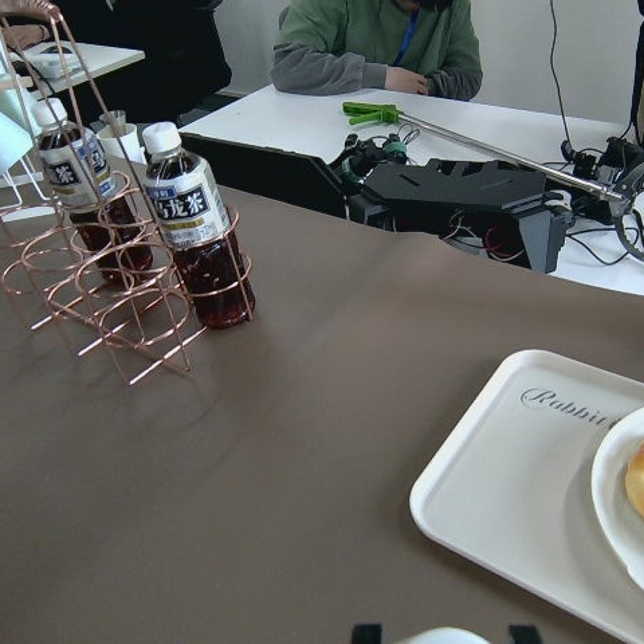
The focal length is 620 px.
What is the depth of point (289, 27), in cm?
150.6
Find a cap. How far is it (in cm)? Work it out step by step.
Pixel: (163, 137)
Opposite edges: (143, 141), (177, 132)
Apparent size = √((177 - 143)² + (141 - 132)²) = 35 px
Actual size ≈ 3.0 cm
Distance = focal length × actual size / apparent size = 620 × 3.0 / 35 = 53.1 cm
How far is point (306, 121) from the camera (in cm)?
138.4
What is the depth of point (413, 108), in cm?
140.2
